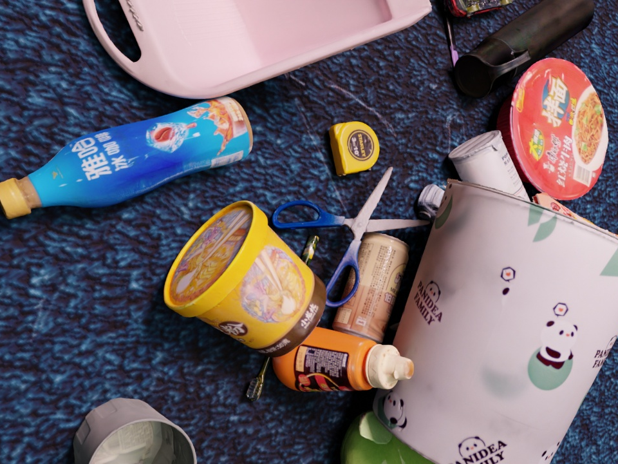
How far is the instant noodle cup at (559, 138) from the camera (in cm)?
81.9
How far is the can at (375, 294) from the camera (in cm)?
65.9
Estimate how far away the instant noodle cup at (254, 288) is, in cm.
55.9
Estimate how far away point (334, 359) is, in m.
0.55
